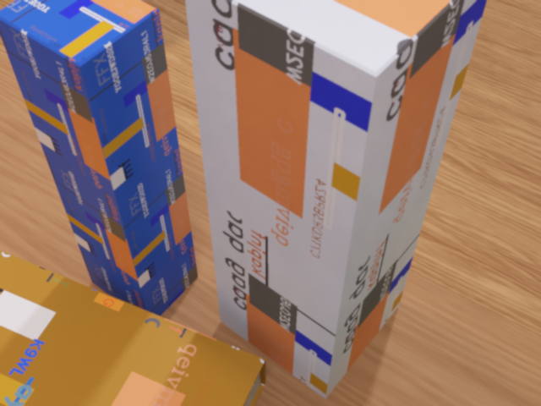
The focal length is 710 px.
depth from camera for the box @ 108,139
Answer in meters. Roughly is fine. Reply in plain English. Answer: Around 0.27 metres.
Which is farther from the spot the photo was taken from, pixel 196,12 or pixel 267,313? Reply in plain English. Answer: It's pixel 267,313.
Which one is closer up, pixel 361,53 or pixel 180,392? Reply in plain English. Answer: Pixel 361,53 is closest.
